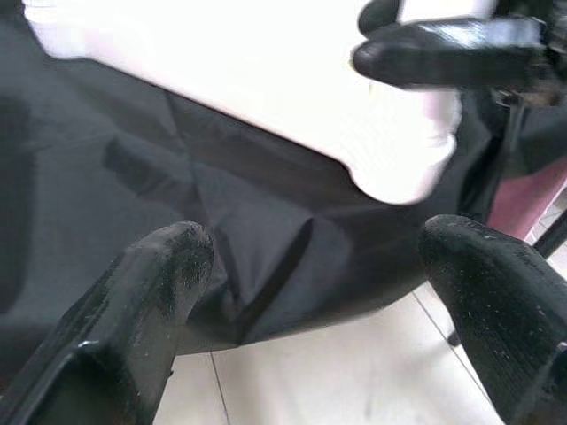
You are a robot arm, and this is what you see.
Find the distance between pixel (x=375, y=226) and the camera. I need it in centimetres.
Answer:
about 19.9 cm
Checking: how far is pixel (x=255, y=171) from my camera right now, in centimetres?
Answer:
about 20.7 cm
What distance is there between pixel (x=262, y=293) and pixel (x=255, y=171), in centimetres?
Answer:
about 7.1 cm
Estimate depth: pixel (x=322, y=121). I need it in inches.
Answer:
about 8.3 in
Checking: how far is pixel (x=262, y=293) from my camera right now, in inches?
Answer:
about 6.8 in
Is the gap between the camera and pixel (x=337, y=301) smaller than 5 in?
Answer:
no
